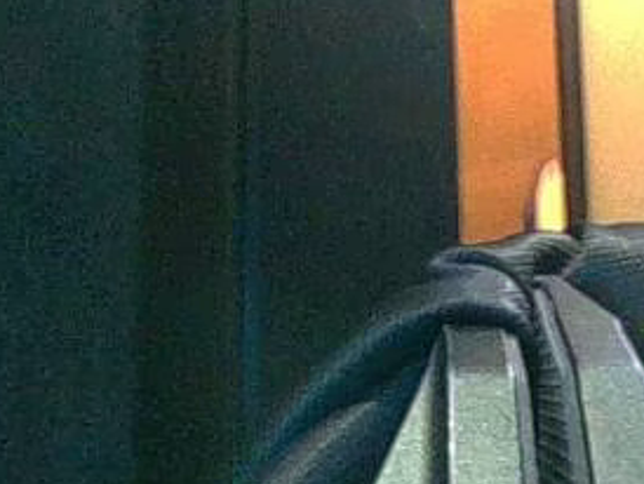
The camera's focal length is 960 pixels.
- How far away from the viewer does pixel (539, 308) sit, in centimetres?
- 10.0 centimetres
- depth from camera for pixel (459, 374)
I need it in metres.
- 0.086 metres
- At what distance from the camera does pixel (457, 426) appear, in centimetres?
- 8.0 centimetres
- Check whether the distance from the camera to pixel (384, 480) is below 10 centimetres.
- yes
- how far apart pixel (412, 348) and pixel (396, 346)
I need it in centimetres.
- 0.2 centimetres
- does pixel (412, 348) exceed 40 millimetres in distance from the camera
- yes
